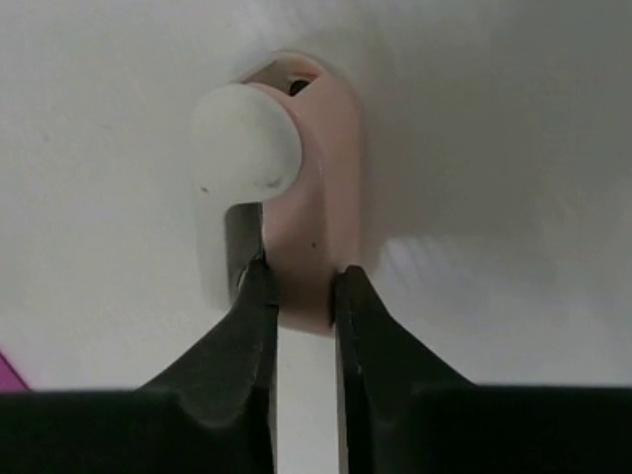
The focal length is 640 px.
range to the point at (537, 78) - 12.7 cm.
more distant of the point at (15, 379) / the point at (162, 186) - The point at (15, 379).
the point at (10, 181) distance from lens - 19.7 cm.
